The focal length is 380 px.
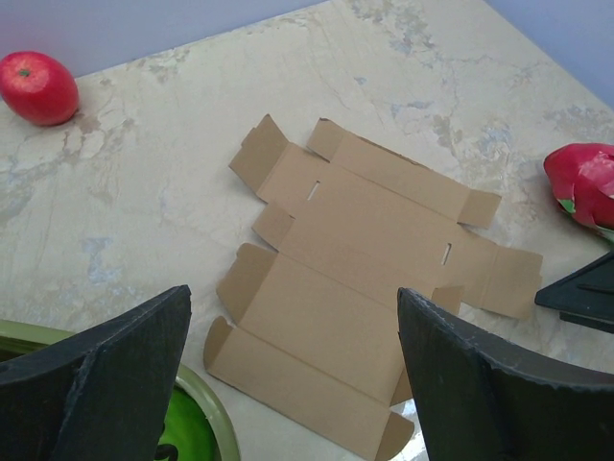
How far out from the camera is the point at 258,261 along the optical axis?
1.323ft

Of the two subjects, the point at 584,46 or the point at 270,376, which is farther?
the point at 584,46

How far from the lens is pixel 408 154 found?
19.74 inches

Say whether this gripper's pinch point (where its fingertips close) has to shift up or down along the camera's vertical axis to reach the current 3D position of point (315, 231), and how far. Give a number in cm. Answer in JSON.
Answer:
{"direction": "up", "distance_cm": 2.6}

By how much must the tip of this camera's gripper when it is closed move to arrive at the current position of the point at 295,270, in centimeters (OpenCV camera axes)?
(-1.1, 1.6, 26.3)

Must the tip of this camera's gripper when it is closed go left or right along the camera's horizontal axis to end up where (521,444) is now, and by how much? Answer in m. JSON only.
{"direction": "right", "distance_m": 0.044}

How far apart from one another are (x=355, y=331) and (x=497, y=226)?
23.2 centimetres

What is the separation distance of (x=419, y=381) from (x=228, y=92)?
1.588ft

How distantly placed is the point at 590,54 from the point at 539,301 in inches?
21.47

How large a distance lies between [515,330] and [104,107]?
1.858ft

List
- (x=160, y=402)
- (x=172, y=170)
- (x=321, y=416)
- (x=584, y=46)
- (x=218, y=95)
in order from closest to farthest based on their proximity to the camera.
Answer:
(x=160, y=402) → (x=321, y=416) → (x=172, y=170) → (x=218, y=95) → (x=584, y=46)

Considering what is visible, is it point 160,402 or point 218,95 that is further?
point 218,95

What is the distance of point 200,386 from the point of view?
0.652 ft

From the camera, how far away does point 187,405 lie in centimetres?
24.1

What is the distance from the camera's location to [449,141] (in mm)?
519

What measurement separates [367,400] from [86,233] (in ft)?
1.120

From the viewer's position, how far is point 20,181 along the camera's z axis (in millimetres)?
418

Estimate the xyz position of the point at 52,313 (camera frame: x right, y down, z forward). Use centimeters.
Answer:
(-25.5, 7.8, 36.2)

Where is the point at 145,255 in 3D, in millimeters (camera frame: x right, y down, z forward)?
(-179, 24, 398)

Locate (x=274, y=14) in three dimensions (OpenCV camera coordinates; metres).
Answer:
(-0.061, -0.348, 0.590)

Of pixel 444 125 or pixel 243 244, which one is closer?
pixel 243 244

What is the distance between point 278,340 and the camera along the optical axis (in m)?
0.377

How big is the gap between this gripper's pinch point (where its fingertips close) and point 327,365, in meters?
0.249

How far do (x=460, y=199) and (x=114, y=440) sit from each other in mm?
454

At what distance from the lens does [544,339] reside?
0.411 metres

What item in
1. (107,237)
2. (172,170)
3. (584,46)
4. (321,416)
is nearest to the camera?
(321,416)

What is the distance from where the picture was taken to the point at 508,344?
3.60 inches
